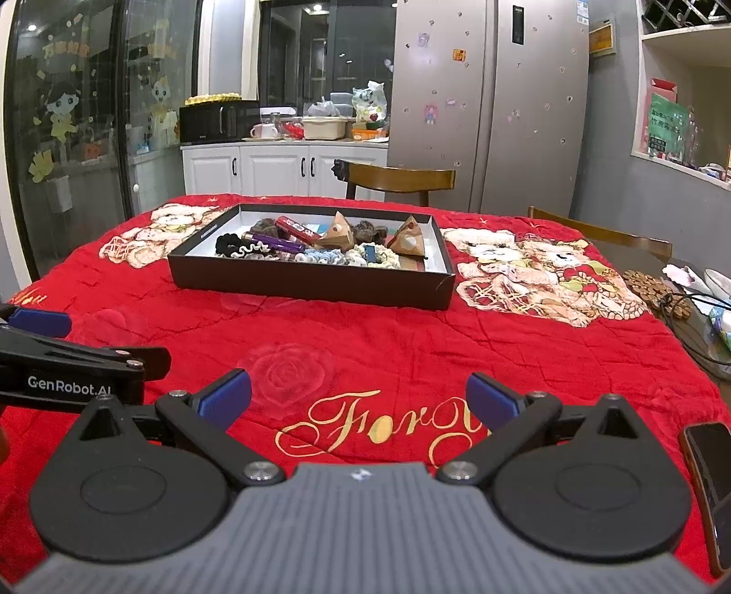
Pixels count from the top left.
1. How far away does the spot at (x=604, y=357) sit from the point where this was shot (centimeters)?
27.8 cm from the camera.
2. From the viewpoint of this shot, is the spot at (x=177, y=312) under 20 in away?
Yes
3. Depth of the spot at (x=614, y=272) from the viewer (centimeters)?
44.5 cm, roughly.
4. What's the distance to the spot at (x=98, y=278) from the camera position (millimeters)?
About 375 mm from the camera.
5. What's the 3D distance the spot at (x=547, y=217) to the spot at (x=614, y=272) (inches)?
They're about 13.3 in apart.
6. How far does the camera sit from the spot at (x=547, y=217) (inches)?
Estimated at 29.3 in.
